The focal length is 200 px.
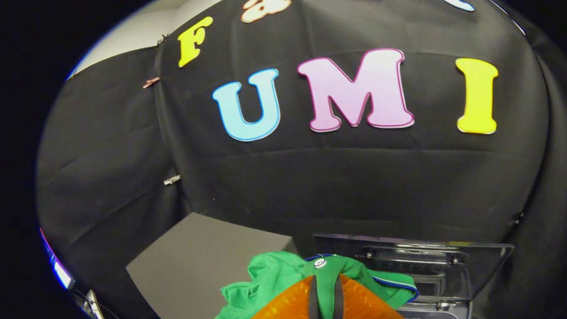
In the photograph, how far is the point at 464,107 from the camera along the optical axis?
427mm

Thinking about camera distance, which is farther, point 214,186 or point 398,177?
point 214,186

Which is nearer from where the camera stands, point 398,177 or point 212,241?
point 212,241

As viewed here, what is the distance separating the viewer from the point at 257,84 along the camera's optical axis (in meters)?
0.728

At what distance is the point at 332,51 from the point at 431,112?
393 mm

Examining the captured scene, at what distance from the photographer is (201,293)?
10.29 inches

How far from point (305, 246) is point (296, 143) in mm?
667

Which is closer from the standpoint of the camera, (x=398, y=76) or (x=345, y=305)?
(x=345, y=305)

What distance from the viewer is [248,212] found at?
1061mm

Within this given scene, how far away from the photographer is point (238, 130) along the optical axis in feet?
2.789

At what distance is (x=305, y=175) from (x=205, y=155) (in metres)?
0.555

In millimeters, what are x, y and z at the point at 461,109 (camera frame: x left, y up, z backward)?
(-540, 222, -434)

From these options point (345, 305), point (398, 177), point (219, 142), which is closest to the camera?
point (345, 305)

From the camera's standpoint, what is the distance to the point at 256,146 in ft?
2.779

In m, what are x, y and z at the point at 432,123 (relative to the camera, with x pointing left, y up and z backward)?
(-0.459, 0.159, -0.505)

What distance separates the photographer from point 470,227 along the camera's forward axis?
53.1 centimetres

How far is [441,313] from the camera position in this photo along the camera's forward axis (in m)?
0.184

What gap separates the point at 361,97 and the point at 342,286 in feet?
2.060

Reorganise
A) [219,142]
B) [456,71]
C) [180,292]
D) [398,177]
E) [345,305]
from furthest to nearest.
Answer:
1. [219,142]
2. [398,177]
3. [456,71]
4. [180,292]
5. [345,305]

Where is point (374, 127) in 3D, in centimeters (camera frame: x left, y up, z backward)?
(-29.1, 13.1, -60.8)

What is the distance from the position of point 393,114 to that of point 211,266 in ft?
2.238

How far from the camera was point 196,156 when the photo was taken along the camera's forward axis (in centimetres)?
104.9

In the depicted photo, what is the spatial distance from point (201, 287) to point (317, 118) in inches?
25.81
